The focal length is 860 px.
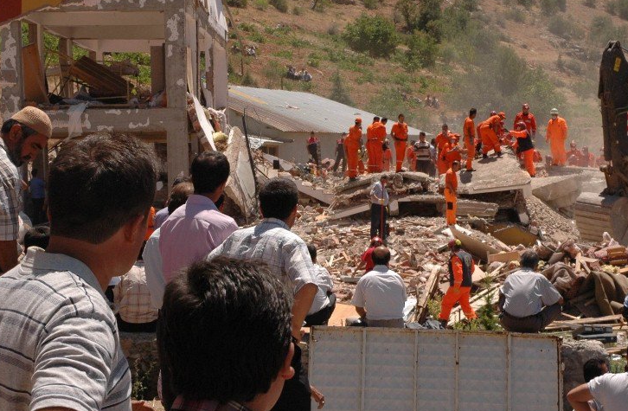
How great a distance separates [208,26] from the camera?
21025mm

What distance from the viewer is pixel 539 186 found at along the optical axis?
20.3m

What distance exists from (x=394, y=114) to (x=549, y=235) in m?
29.9

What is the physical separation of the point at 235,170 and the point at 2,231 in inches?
550

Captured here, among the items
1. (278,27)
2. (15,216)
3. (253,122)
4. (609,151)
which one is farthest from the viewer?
(278,27)

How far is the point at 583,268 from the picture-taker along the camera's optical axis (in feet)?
46.5

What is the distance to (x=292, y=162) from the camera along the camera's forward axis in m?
31.5

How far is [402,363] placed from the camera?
5.79m

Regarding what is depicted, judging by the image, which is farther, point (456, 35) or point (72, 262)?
point (456, 35)

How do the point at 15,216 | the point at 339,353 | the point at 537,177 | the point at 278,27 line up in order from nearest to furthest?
the point at 15,216, the point at 339,353, the point at 537,177, the point at 278,27

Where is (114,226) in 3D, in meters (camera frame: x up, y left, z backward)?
(-0.06, 0.54, -2.35)

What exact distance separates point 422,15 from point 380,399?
64.2 m

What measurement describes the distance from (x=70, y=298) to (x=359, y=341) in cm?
377

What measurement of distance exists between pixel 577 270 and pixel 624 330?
6.87 ft

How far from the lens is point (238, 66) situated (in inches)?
2017

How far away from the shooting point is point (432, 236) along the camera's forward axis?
17743 mm

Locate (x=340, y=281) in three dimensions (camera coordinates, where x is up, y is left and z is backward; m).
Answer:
(-1.35, -0.47, -15.35)

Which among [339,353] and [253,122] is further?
[253,122]

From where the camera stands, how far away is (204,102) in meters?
20.3

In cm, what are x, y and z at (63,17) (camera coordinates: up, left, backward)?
(402, 536, -1852)

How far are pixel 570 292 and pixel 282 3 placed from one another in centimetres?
5259

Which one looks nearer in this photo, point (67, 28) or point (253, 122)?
point (67, 28)

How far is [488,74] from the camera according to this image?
185 ft
